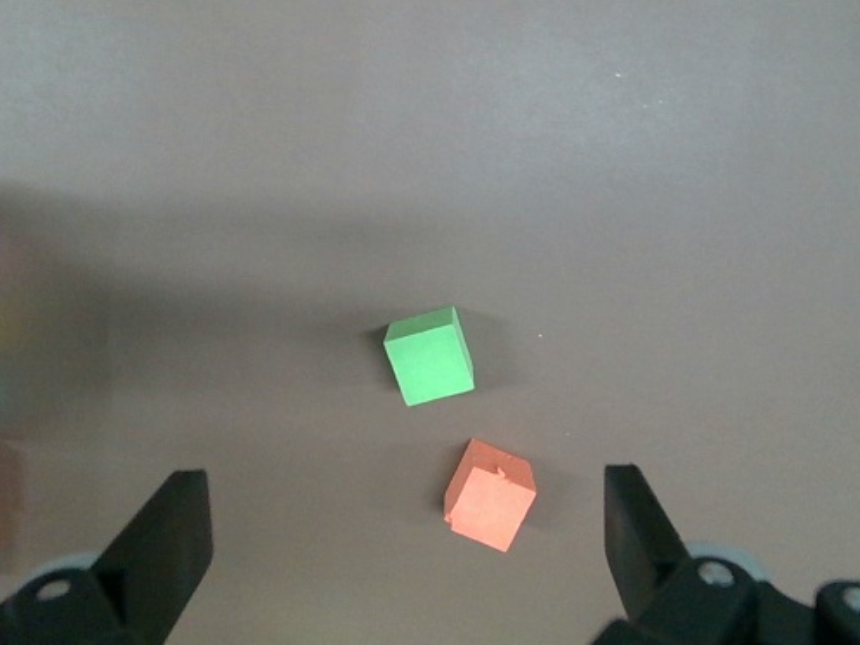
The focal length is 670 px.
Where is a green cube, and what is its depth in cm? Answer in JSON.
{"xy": [427, 351], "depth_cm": 55.3}
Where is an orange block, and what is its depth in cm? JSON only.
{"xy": [489, 496], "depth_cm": 57.0}
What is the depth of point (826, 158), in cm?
59.1
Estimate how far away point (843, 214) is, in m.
0.60
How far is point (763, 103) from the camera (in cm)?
58.5
